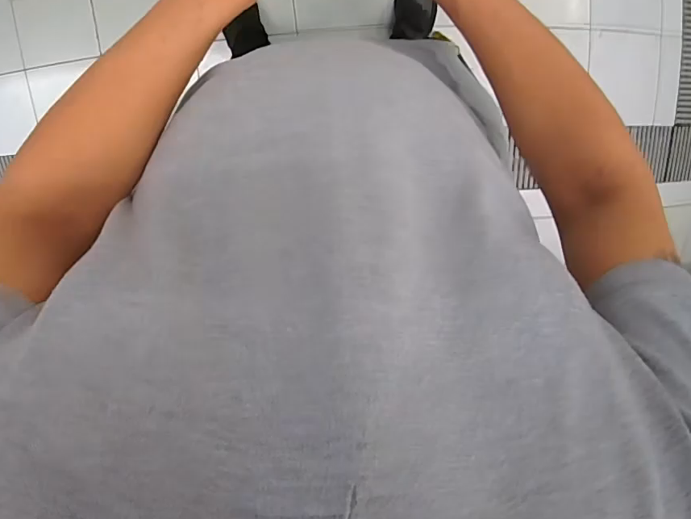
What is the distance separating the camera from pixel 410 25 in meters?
1.30

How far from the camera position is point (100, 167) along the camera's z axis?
30.5 centimetres

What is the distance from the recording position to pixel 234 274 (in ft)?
0.67

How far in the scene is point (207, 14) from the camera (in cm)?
31.5

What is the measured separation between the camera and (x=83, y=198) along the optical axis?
0.992 feet

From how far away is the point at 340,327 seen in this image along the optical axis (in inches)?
7.08

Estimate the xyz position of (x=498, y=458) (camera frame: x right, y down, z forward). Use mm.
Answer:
(60, 73, 167)

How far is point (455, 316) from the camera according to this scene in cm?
20.0

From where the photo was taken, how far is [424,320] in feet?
0.63

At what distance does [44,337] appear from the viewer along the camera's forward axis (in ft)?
0.58
